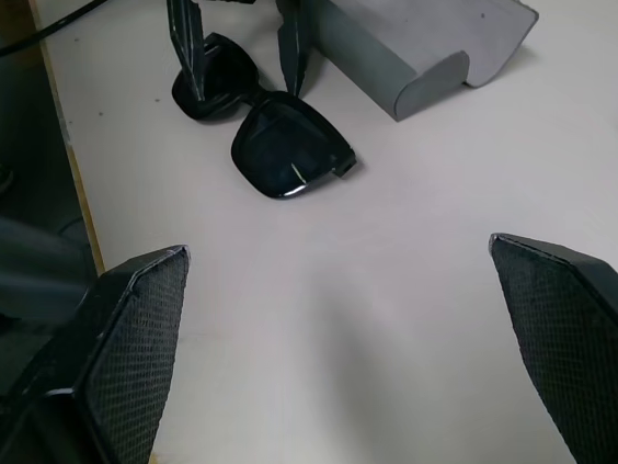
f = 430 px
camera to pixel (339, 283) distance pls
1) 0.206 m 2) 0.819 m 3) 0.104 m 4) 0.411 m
1

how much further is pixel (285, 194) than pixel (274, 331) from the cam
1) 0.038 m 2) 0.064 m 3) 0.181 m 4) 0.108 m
1

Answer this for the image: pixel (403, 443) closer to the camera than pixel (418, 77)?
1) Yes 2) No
1

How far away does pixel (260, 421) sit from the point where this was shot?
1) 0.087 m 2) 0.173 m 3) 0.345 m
2

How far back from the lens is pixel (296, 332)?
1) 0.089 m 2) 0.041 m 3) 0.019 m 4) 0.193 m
4

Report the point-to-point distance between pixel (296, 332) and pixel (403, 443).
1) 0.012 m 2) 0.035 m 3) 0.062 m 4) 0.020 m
3

